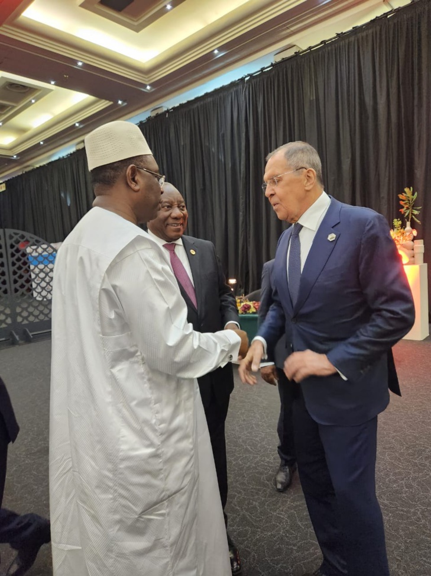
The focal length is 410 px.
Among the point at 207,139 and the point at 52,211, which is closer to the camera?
the point at 207,139

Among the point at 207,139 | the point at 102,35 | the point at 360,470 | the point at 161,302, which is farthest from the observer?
the point at 207,139

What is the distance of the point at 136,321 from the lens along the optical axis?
104 cm

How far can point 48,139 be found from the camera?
379 inches

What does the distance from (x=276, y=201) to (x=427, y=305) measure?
4.04 m

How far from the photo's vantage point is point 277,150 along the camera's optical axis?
1423mm

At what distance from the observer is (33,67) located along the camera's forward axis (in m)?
6.15

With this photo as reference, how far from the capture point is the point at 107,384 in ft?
3.46

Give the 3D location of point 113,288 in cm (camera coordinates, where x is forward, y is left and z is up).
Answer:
(105, 26, 0)

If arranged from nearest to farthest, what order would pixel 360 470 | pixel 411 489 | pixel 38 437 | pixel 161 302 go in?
pixel 161 302 < pixel 360 470 < pixel 411 489 < pixel 38 437

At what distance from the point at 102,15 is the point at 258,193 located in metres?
3.23

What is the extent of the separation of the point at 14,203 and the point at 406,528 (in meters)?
13.6

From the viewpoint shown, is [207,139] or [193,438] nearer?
[193,438]

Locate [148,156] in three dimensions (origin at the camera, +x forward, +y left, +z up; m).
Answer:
(1.22, 0.20, 0.39)

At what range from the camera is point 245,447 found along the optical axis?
8.32 feet

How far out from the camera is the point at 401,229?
4.74 metres

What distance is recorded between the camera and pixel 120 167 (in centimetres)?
117

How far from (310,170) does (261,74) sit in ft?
18.6

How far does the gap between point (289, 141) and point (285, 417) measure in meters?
4.85

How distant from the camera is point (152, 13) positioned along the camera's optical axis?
5371 millimetres

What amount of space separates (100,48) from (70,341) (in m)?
6.22

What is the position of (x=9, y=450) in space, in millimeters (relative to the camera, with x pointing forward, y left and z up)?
(2715, 1365, -1079)
